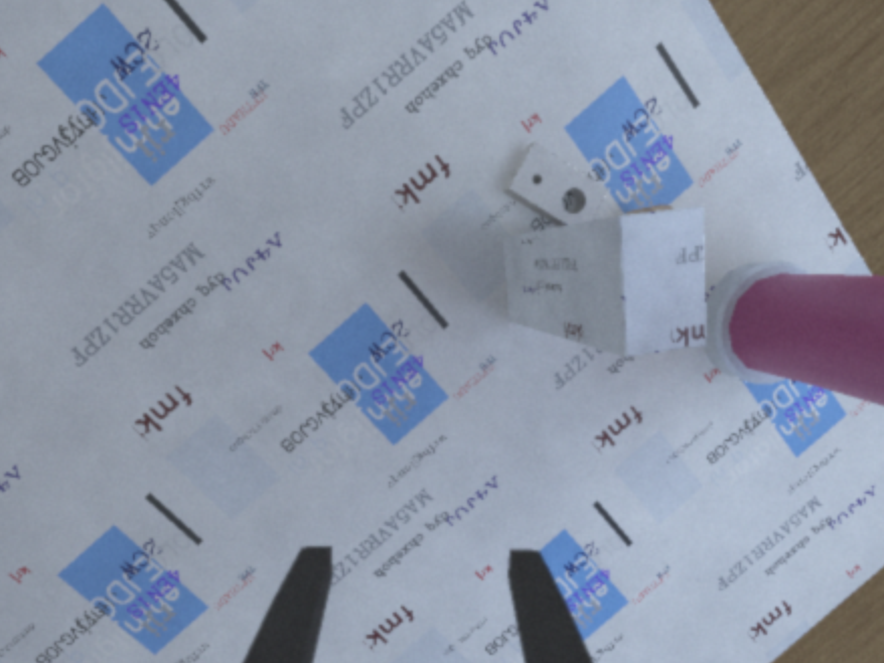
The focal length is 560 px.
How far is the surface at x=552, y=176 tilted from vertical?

~89 deg

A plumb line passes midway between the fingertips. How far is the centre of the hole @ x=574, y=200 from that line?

~17.5 centimeters

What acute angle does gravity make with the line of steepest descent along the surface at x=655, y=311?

~90 deg

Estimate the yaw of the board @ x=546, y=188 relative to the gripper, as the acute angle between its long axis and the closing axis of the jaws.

~28 deg

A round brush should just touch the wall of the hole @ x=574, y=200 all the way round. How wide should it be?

~1.7 centimeters

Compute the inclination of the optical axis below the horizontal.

~78 deg

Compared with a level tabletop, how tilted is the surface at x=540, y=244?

~90 deg

